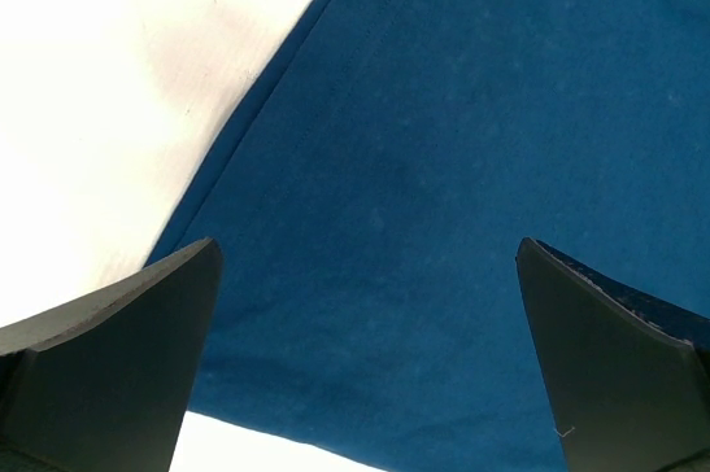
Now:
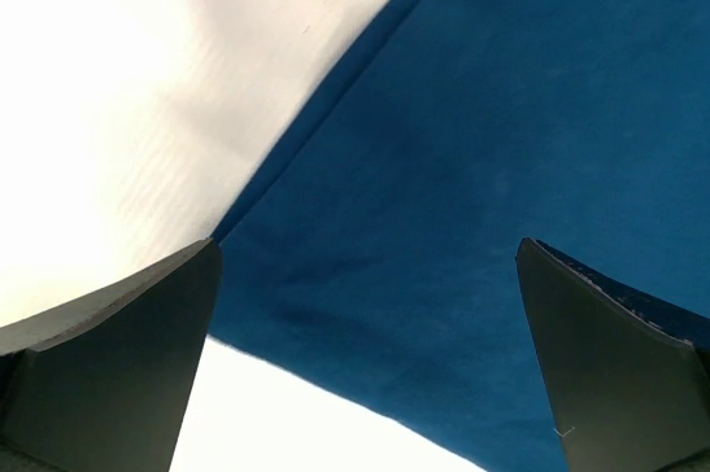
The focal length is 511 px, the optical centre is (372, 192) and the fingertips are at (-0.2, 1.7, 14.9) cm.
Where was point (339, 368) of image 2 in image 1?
[255, 405]
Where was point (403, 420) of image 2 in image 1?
[320, 444]
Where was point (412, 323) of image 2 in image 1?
[316, 353]
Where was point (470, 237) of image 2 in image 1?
[356, 270]
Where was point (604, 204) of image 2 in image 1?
[465, 225]
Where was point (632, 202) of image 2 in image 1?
[489, 221]
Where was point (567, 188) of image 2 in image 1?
[432, 216]
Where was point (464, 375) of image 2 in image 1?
[369, 393]
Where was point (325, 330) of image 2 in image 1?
[237, 371]
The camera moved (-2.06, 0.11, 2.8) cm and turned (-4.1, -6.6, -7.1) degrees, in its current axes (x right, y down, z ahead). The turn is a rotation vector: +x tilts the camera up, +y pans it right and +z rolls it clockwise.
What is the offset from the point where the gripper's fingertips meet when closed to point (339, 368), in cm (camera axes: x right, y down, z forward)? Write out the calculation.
In image 1: (255, 405)
Lens distortion: small
Without the rotation = (255, 405) rotated by (4.1, 6.6, 7.1) degrees = (296, 348)
Parallax in x = 296 - 339 = -43 px
Pixels from centre = 296 - 372 = -76 px
Depth = (focal length * move right - pixels from centre * move ahead) / parallax = (511 * (-2.06) - (-76) * 2.8) / (-43) = (-1052.66 - (-212.8)) / (-43) = -839.86 / (-43) = 19.5 cm
Right of the camera = (x - centre x) * depth / focal length = (339 - 372) * 19.5 / 511 = -1.3 cm
Down from the camera = (y - centre y) * depth / focal length = (368 - 192) * 19.5 / 511 = 6.7 cm
From the fingertips = (right, down, depth) - fingertips = (-1.3, 6.7, 19.5) - (-0.2, 1.7, 14.9) = (-1.1, 5.0, 4.6) cm
If I closed now, would that point be between the fingertips? no
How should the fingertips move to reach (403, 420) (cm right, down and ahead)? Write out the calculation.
In image 1: (320, 444)
Lens distortion: small
Without the rotation = (320, 444) rotated by (4.1, 6.6, 7.1) degrees = (352, 394)
Parallax in x = 352 - 403 = -51 px
Pixels from centre = 352 - 372 = -20 px
Depth = (focal length * move right - pixels from centre * move ahead) / parallax = (511 * (-2.06) - (-20) * 2.8) / (-51) = (-1052.66 - (-56)) / (-51) = -996.66 / (-51) = 19.5 cm
Right of the camera = (x - centre x) * depth / focal length = (403 - 372) * 19.5 / 511 = 1.2 cm
Down from the camera = (y - centre y) * depth / focal length = (420 - 192) * 19.5 / 511 = 8.7 cm
From the fingertips = (right, down, depth) - fingertips = (1.2, 8.7, 19.5) - (-0.2, 1.7, 14.9) = (1.4, 7.0, 4.6) cm
If I closed now, would that point be between the fingertips? no
